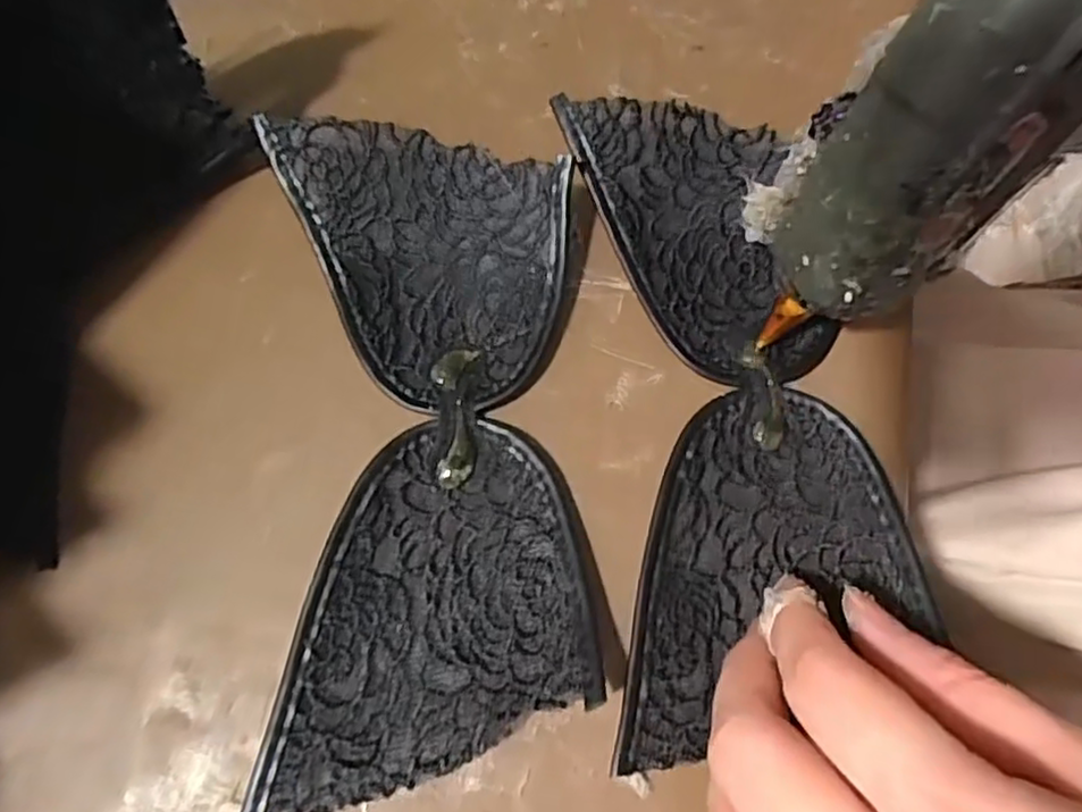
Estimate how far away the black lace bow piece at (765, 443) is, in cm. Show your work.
Opposite edges: (633, 100), (695, 764)
Physical span ≈ 20.9 cm
Span in the image = √((695 - 633)² + (764 - 100)²) = 667 px
Focal length ≈ 760 px
Distance = focal length × physical span / span in the image = 760 × 20.9 / 667 = 23.8 cm
